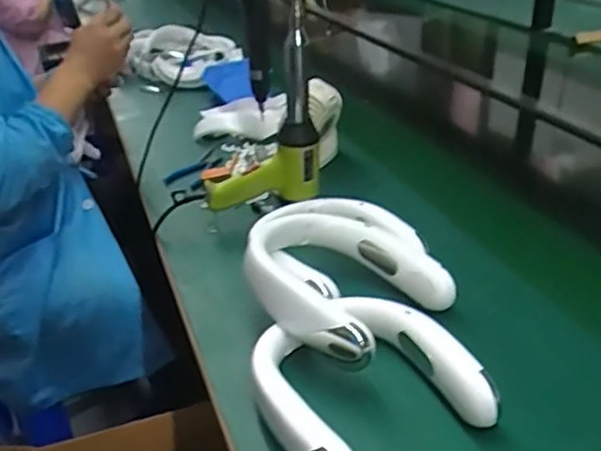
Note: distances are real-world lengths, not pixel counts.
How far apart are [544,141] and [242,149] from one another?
1.49 m

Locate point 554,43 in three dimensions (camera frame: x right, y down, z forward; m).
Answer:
(0.654, -0.469, 1.587)

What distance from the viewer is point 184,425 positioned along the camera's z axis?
2.797ft

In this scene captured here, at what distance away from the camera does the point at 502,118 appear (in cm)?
211.2

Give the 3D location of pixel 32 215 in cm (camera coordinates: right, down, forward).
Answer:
(-40.0, -1.5, 92.2)

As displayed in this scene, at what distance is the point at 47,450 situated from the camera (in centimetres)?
78.8

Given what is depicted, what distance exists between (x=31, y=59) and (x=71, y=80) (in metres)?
0.47

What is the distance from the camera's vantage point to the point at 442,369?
576 millimetres

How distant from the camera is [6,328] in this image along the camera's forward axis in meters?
0.98

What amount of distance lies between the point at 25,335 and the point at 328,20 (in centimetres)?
172.3

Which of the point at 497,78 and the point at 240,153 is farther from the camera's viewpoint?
the point at 497,78

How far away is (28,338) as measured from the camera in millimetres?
1002

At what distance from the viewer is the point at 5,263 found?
953 mm

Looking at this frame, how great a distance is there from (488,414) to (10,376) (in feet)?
2.72

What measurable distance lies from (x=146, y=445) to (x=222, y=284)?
26.1 centimetres

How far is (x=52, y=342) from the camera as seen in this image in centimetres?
102.4

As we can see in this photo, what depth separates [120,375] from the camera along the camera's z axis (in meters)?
1.12

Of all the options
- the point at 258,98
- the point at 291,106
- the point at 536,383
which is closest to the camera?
the point at 536,383

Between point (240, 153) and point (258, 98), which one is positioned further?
point (240, 153)

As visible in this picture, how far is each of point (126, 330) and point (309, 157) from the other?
1.618 feet

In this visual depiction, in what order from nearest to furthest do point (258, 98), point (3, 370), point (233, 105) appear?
point (258, 98) < point (3, 370) < point (233, 105)

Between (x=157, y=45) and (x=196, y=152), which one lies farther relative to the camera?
(x=157, y=45)

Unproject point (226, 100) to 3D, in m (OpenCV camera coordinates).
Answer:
(-0.145, -0.244, 1.199)
